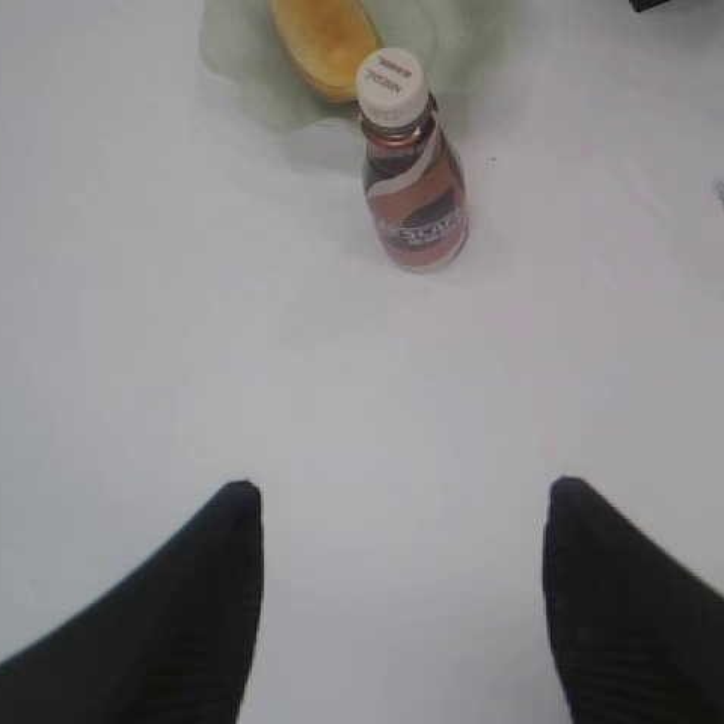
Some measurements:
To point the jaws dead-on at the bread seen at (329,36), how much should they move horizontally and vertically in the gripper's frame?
4.2 centimetres to the left and 8.1 centimetres up

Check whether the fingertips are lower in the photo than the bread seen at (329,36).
yes

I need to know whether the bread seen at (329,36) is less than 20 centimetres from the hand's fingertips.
no

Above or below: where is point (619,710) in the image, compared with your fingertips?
below

